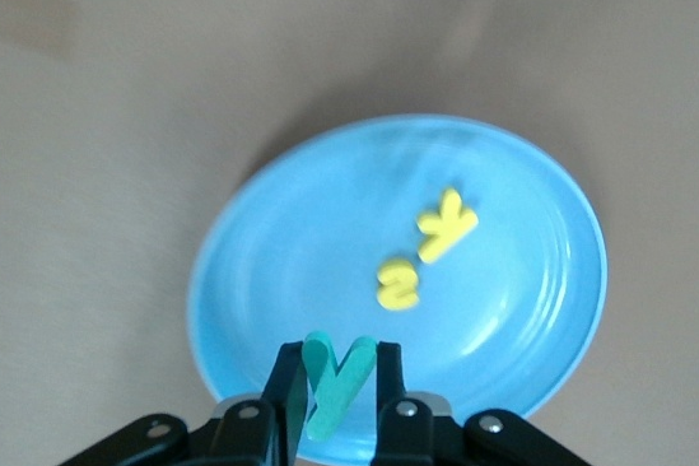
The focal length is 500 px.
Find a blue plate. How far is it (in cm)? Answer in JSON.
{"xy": [499, 329], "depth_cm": 26.5}
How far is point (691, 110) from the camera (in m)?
0.24
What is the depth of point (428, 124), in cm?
19.6
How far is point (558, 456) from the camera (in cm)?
9.8
